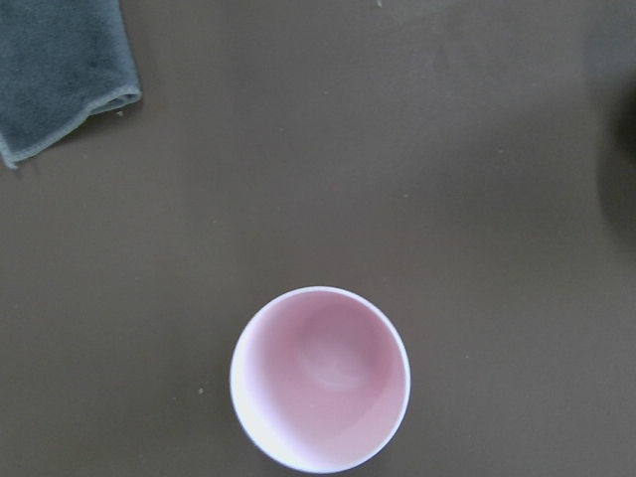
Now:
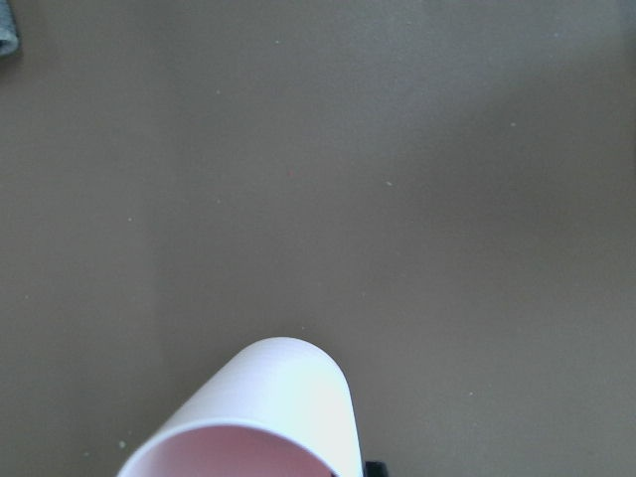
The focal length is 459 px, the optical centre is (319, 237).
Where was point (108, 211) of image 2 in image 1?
[200, 215]
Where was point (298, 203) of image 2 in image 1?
[338, 209]
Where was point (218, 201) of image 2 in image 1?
[279, 208]
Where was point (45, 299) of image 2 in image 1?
[151, 279]
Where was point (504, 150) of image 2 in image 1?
[494, 171]
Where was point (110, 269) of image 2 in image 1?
[199, 257]
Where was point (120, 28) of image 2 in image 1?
[213, 84]
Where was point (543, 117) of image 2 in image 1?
[524, 146]
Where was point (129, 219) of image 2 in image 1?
[214, 220]
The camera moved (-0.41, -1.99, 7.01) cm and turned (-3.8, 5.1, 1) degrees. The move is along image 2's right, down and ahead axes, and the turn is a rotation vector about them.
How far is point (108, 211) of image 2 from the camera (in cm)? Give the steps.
Match in image 1: (200, 215)
Lens distortion: small
With the camera's turn undone = (200, 215) rotated by (3.8, -5.1, -1) degrees = (154, 186)
Parallax in x = 154 - 108 = 46 px
Pixels from centre = 154 - 319 = -165 px
Depth = (focal length * move right - pixels from centre * move ahead) / parallax = (459 * (-0.41) - (-165) * 7.01) / 46 = (-188.19 - (-1156.65)) / 46 = 968.46 / 46 = 21.1 cm
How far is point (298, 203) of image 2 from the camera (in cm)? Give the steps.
Match in image 1: (338, 209)
Lens distortion: small
With the camera's turn undone = (338, 209) rotated by (3.8, -5.1, -1) degrees = (296, 178)
Parallax in y = 178 - 203 = -25 px
Pixels from centre = 178 - 237 = -59 px
Depth = (focal length * move down - pixels from centre * move ahead) / parallax = (459 * (-1.99) - (-59) * 7.01) / (-25) = (-913.41 - (-413.59)) / (-25) = -499.82 / (-25) = 20.0 cm
